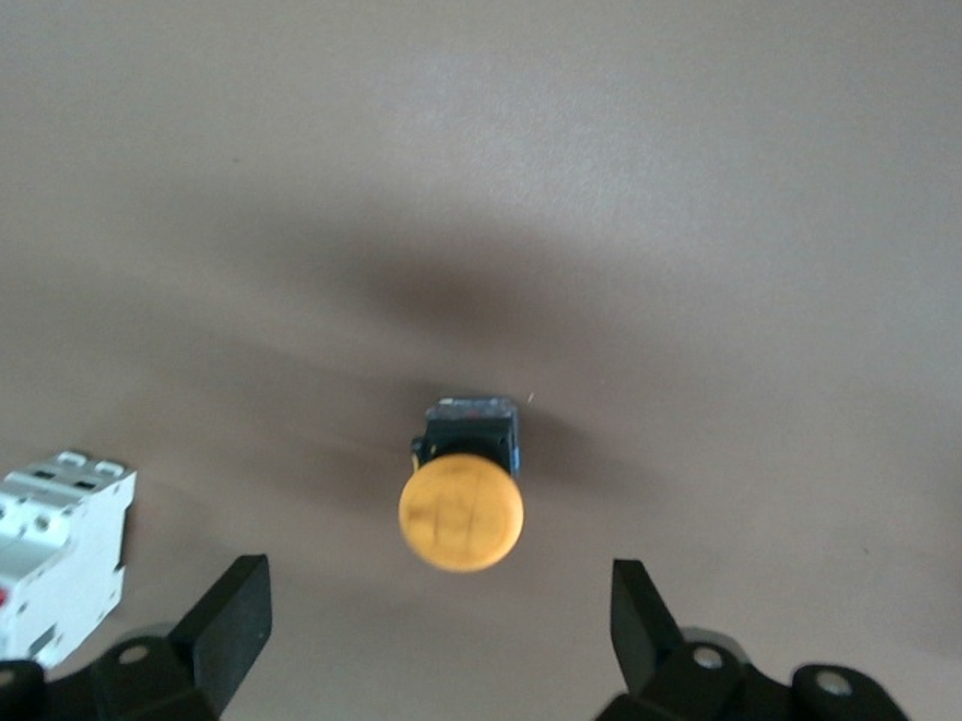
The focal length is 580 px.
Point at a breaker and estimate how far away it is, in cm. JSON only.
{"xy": [51, 552], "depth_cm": 22.2}
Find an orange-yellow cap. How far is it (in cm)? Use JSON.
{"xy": [463, 514], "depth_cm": 18.0}
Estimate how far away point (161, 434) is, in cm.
25.8
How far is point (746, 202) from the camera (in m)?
0.229
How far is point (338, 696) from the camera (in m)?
0.290
